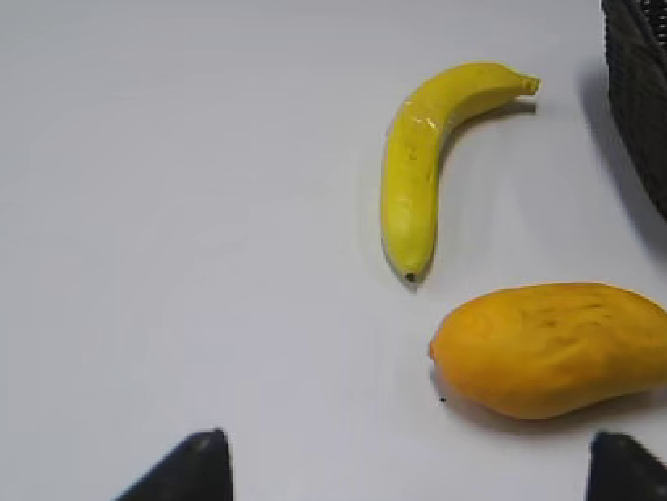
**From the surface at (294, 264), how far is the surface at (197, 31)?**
23.5 cm

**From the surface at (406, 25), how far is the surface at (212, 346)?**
31.1 cm

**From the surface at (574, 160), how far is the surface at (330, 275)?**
18.3 cm

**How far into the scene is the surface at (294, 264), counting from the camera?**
44.7 cm

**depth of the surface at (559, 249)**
45.4 cm

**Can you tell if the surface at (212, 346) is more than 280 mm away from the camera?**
Yes

